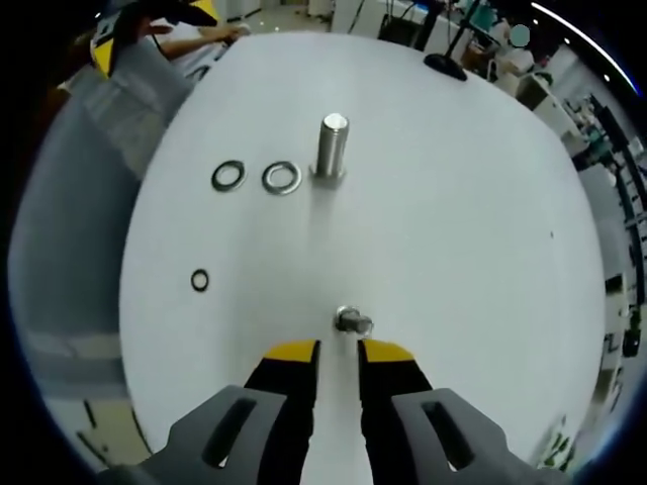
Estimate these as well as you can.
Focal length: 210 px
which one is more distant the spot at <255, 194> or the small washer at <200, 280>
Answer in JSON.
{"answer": "spot at <255, 194>"}

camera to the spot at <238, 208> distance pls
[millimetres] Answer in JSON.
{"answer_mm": 167}

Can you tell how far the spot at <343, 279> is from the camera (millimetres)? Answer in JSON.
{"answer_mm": 160}

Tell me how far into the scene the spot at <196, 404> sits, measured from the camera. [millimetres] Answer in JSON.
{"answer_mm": 116}

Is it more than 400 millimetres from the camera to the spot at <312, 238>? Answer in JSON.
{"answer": false}

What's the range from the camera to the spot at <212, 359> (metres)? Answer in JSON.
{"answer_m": 0.131}

